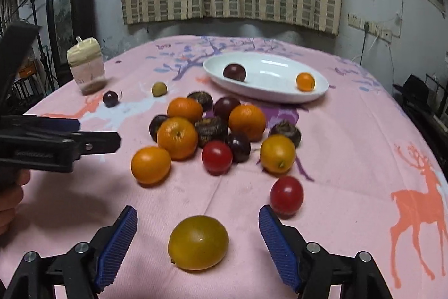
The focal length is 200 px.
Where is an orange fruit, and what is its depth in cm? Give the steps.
Location: (177, 135)
Opposite edges: (163, 122), (193, 152)
Size in the image = √((193 − 163)² + (152 − 122)²) = 42 px
Real size ≈ 4.5 cm
Distance from the camera = focal length × real size / size in the image = 200 × 4.5 / 42 = 21.4 cm
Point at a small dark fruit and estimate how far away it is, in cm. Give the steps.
Location: (237, 141)
Opposite edges: (233, 132), (245, 161)
Size in the image = √((245 − 233)² + (161 − 132)²) = 31 px
Real size ≈ 3.2 cm
Distance from the camera = focal length × real size / size in the image = 200 × 3.2 / 31 = 20.6 cm
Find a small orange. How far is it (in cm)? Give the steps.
Location: (185, 108)
Opposite edges: (168, 105), (202, 113)
Size in the image = √((202 − 168)² + (113 − 105)²) = 35 px
Real size ≈ 4.4 cm
Distance from the camera = focal length × real size / size in the image = 200 × 4.4 / 35 = 25.1 cm
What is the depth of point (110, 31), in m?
1.310
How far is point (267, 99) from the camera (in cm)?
28.0
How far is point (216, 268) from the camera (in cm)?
12.3
